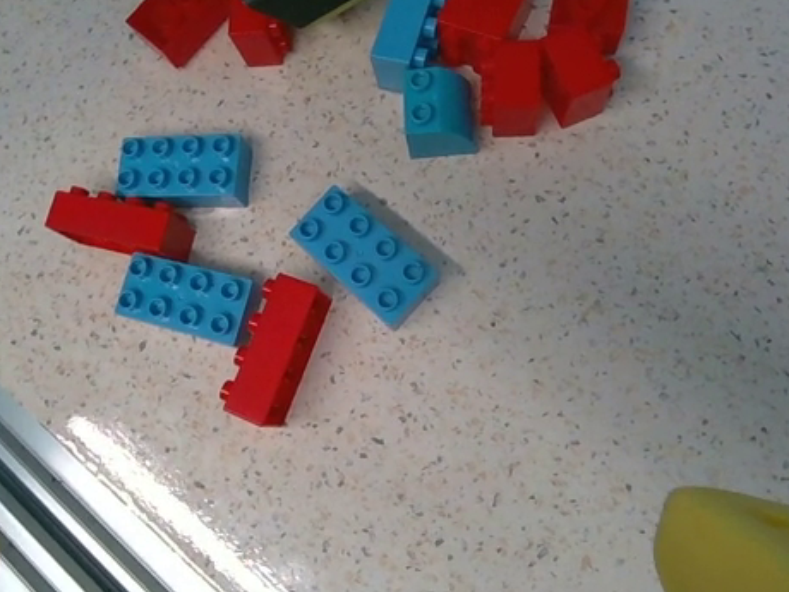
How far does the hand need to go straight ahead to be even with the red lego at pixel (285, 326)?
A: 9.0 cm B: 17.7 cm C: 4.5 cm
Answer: B
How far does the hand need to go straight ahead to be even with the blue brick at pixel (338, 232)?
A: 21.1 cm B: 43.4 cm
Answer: A
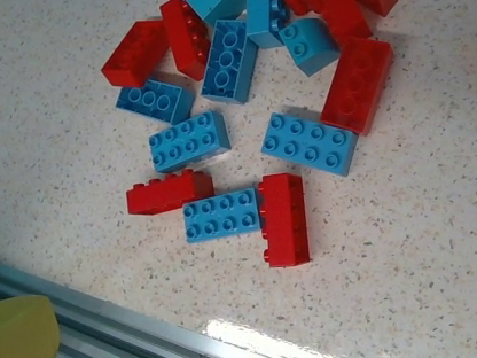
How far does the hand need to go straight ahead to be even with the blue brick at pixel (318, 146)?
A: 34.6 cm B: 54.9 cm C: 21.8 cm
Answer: C
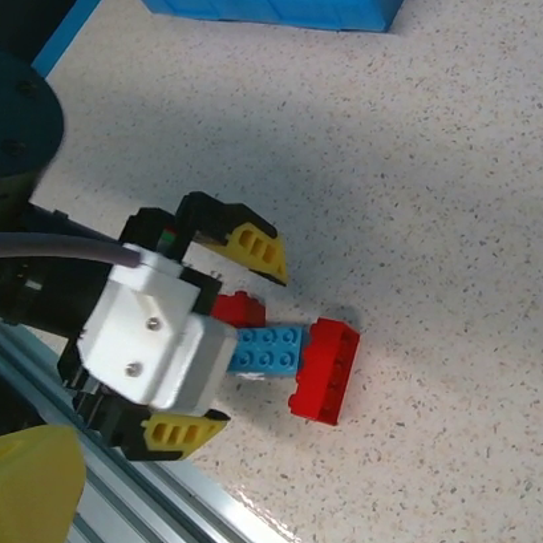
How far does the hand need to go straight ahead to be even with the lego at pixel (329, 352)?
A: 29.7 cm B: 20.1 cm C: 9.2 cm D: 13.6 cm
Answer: B
